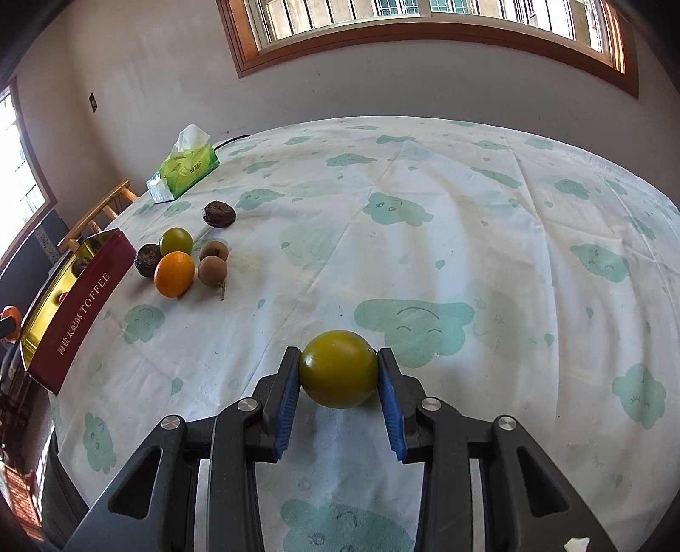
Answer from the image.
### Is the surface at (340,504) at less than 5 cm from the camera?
no

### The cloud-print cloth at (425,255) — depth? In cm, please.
17.7 cm

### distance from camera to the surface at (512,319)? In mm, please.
129 mm

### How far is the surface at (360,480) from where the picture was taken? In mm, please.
94 mm

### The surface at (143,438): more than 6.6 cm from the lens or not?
yes

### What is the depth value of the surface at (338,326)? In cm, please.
15.1 cm

